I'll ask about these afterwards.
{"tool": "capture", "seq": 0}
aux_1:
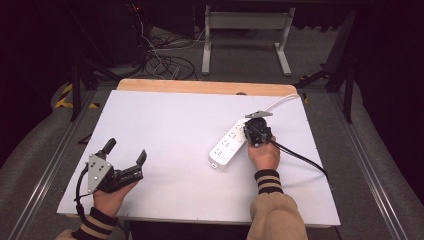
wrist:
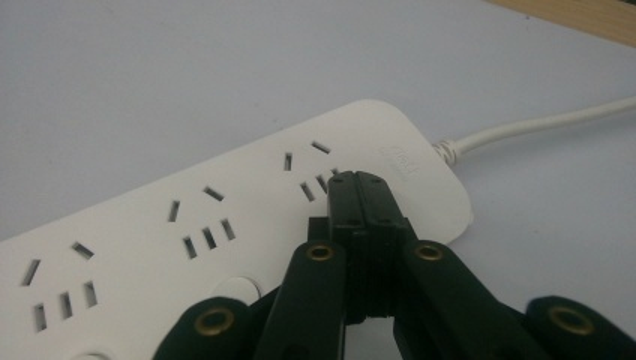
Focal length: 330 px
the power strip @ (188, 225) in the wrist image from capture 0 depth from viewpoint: 11.0 centimetres
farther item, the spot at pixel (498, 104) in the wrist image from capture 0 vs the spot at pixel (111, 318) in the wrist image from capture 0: The spot at pixel (498, 104) in the wrist image from capture 0
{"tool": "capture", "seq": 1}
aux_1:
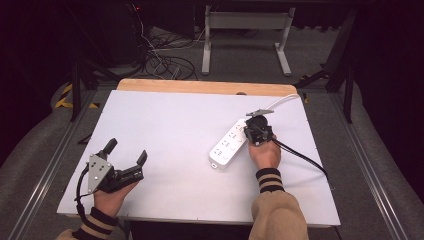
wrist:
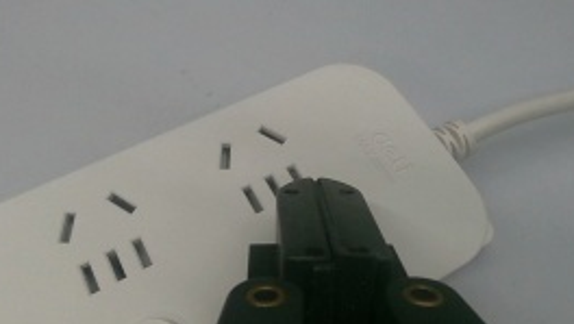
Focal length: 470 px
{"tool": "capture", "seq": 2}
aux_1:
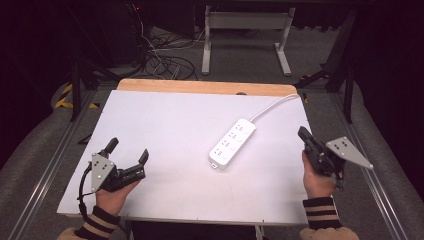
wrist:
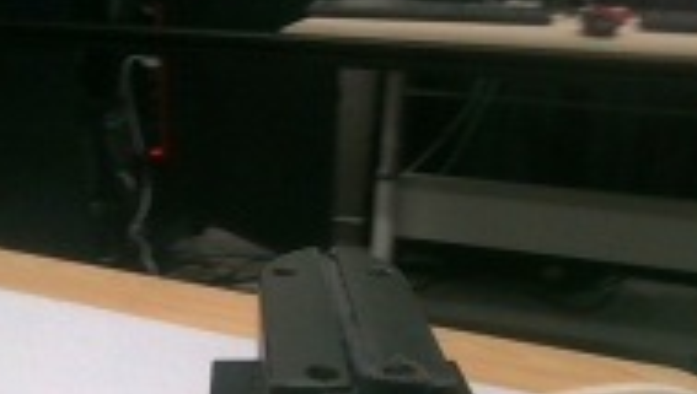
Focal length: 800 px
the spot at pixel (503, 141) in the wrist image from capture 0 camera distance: 17.6 centimetres
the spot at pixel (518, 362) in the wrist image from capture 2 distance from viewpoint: 49.7 centimetres
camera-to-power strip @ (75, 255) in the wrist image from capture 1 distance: 11.0 centimetres
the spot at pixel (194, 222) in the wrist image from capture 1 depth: 11.7 centimetres
